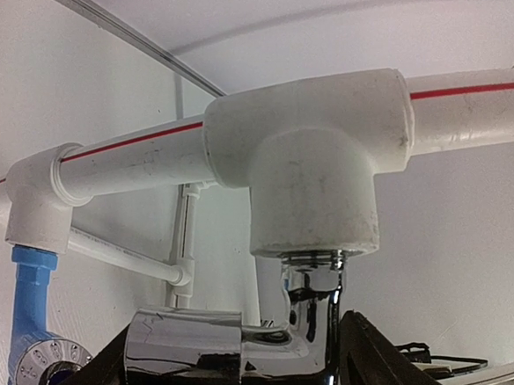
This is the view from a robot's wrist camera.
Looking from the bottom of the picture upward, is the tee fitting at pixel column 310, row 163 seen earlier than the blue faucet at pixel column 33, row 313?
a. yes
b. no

b

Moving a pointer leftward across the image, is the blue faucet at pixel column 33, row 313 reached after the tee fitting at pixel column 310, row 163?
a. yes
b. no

a

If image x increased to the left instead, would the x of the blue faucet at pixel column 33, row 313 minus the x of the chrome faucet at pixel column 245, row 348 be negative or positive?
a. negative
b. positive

b

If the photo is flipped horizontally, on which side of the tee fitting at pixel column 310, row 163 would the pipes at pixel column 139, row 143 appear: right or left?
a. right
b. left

a

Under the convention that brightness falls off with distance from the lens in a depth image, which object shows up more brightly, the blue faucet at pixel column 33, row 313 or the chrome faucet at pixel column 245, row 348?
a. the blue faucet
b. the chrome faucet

b

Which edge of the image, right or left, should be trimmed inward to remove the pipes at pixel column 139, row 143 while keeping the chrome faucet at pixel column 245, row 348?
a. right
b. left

b

